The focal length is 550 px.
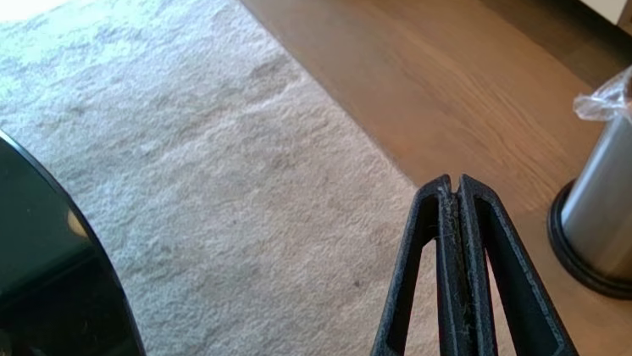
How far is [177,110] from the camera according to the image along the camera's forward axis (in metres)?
1.10

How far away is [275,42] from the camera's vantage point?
119.4 cm

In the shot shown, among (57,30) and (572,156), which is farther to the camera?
(57,30)

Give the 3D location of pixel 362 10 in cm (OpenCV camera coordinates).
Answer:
(10.4, -36.3, 124.3)

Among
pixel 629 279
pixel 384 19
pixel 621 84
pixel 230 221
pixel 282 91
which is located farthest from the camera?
pixel 384 19

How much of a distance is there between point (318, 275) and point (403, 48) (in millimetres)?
547

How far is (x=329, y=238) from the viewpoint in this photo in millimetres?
902

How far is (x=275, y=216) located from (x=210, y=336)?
0.716ft

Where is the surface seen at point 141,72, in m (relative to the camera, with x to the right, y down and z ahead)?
(-0.335, -0.202, 1.174)

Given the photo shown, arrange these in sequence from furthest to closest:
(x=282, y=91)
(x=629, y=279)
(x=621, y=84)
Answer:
1. (x=282, y=91)
2. (x=629, y=279)
3. (x=621, y=84)

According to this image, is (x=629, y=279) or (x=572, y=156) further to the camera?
(x=572, y=156)

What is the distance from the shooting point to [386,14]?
4.035 ft

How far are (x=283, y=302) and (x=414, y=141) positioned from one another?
0.38 metres

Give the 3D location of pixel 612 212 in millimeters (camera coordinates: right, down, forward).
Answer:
(411, 46, 716)

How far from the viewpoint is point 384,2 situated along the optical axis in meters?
1.25

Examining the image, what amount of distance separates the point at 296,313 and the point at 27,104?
2.244 ft

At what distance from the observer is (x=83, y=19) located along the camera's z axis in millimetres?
1284

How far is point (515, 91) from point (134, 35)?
0.79m

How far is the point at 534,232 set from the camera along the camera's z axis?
0.87m

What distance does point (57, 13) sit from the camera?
1.30m

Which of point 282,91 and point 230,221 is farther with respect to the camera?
point 282,91

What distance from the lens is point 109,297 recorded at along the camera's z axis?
377 mm

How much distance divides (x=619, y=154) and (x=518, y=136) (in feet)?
1.12
